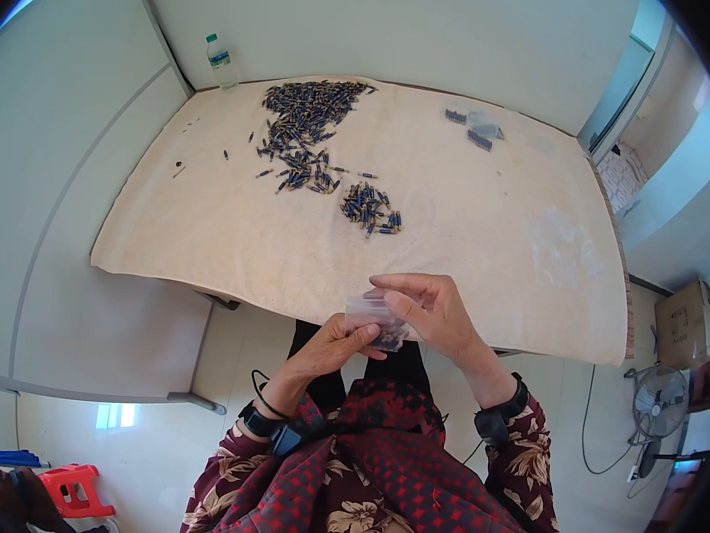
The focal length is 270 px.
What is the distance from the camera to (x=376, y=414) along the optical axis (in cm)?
44.0

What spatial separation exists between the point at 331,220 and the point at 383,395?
1.155 feet

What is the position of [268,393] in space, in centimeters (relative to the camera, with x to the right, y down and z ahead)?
(-10.7, 16.1, 30.7)

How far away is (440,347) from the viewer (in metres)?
0.243

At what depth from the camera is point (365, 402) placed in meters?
0.470

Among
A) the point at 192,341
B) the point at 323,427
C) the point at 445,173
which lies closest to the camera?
the point at 323,427

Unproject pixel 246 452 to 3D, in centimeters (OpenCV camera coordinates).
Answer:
(-14.9, 26.2, 29.7)

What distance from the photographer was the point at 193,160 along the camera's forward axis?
1.832 ft

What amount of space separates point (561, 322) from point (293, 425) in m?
0.481

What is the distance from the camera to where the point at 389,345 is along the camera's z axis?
1.140 ft

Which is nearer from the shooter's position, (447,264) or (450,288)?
(450,288)

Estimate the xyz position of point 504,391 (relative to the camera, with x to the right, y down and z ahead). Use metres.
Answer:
(0.181, 0.147, 0.264)

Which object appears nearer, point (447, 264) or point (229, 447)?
point (229, 447)

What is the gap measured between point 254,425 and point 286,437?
4.6cm

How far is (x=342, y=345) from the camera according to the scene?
30.6cm

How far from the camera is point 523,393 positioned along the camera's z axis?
268mm

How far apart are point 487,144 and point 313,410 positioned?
708 millimetres

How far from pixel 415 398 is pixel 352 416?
156 mm

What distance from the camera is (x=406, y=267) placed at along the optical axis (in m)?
0.434

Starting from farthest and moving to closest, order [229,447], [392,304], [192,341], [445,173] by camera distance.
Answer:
[192,341] → [445,173] → [229,447] → [392,304]

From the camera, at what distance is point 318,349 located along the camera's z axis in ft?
0.994

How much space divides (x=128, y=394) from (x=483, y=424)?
44.94 inches

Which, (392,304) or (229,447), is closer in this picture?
(392,304)
